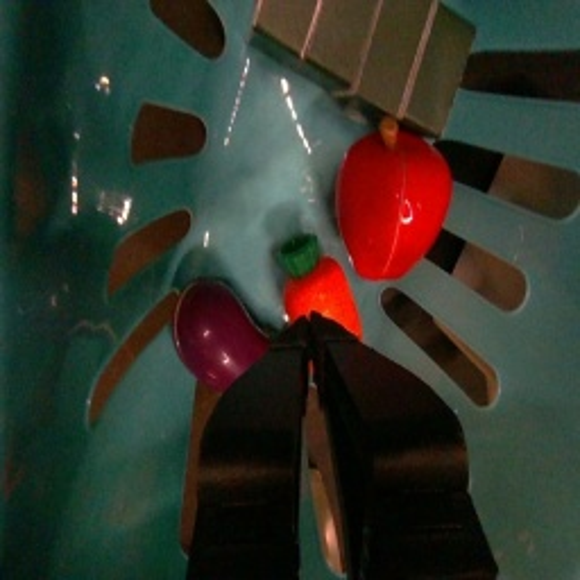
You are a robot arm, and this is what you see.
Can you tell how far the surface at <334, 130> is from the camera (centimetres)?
About 18.3 cm from the camera.

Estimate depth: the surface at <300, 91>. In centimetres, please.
Approximately 17.5 cm.

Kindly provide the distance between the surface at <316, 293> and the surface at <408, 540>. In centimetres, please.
About 11.4 cm, straight-line.

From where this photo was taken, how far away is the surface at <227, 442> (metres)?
About 0.072 m from the camera.

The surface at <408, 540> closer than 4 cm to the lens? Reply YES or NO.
NO

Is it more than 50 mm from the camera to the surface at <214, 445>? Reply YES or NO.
YES

